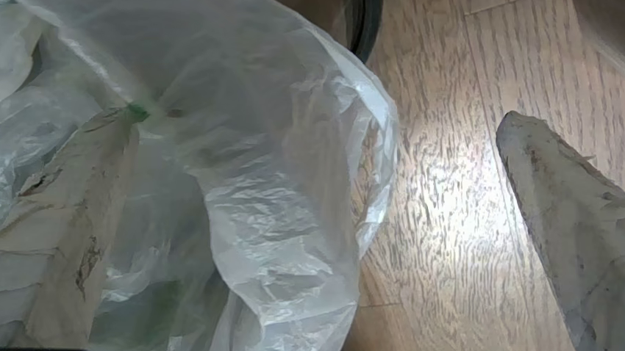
### The spot at (612, 17) — depth (centimeters)? Leave out the unit.
30.5

### Could you check if the spot at (497, 13) is closer to the camera than 50cm?
Yep.

### What's the z-distance of the spot at (522, 292) from the camera (centimeters)? Leave out the unit.
51.4

### Find the depth of the spot at (574, 91). Use centimeters. Leave out the unit.
38.8

